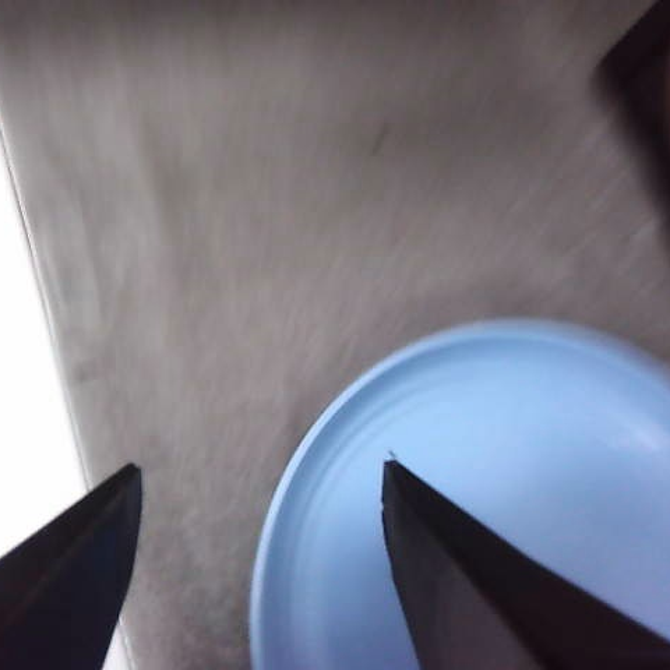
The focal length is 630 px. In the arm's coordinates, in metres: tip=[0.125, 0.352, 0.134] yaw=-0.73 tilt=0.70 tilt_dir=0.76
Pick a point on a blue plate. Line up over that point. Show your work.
Blue plate: pixel (554, 432)
Going straight down, the gripper lands at: (238, 512)
Offset right in the picture: about 0.122 m
Offset up in the picture: about 0.033 m
Picture right, in the arm's axes = (cos(yaw), sin(yaw)) = (cos(-0.73), sin(-0.73)) = (0.745, -0.667)
Picture up, in the arm's axes = (-sin(yaw), cos(yaw)) = (0.667, 0.745)
Move = offset right * picture right + offset up * picture up = 0.122 * (0.745, -0.667) + 0.033 * (0.667, 0.745) = (0.113, -0.057) m
Goal = tip + move = (0.125, 0.352) + (0.113, -0.057) = (0.238, 0.295) m
Distance to move = sqrt(0.113^2 + (-0.057)^2) = 0.127 m
Already lined up (within 0.02 m)? 0.127 >= 0.02, so no
